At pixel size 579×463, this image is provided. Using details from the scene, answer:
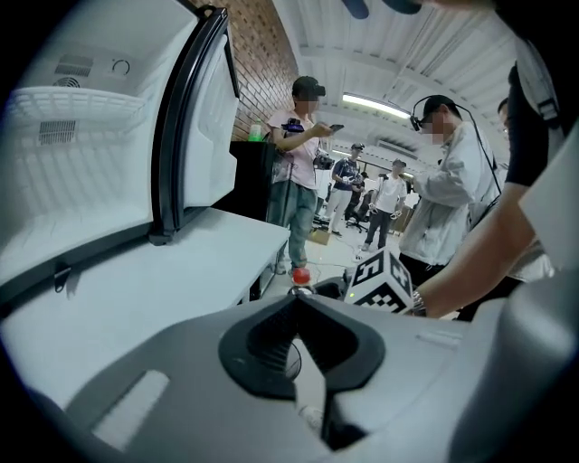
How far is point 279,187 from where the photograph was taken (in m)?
1.00

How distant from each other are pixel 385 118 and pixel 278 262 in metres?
3.96

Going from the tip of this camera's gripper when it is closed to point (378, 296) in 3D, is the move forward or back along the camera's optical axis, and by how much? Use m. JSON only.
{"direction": "forward", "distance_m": 0.022}

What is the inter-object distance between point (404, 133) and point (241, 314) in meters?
4.48

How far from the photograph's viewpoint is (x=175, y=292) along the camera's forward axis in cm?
13.2

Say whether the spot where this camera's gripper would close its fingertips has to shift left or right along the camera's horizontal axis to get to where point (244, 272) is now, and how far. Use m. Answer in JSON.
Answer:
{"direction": "left", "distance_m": 0.085}

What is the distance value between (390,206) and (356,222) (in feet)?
4.50

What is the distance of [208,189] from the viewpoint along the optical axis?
230 millimetres

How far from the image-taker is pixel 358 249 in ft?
7.61

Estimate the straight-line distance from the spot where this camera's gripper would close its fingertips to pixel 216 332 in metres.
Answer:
0.07

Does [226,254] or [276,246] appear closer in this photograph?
[226,254]

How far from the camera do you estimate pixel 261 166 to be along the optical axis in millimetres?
604

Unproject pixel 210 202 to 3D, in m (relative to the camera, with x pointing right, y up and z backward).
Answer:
(-0.166, 0.054, -0.247)

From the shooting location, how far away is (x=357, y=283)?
6.26 inches

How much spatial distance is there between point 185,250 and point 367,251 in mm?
2556

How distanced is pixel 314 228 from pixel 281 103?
1774 mm

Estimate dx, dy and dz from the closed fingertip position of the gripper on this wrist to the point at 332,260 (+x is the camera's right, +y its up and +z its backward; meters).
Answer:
(0.523, -0.384, -1.681)

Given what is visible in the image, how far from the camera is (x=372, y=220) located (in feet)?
7.48

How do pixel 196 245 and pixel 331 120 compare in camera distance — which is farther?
pixel 331 120

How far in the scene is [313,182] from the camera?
41.22 inches

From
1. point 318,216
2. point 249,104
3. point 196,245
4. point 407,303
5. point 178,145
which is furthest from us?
point 318,216

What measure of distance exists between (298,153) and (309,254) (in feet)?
4.28

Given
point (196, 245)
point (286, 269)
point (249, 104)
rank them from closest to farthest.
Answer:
point (196, 245), point (249, 104), point (286, 269)

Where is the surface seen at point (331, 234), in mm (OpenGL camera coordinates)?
(785, -121, -2746)

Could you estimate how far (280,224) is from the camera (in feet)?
3.52

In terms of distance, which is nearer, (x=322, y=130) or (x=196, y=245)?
(x=196, y=245)

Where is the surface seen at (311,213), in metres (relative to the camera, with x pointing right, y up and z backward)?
(0.156, 0.127, -1.147)
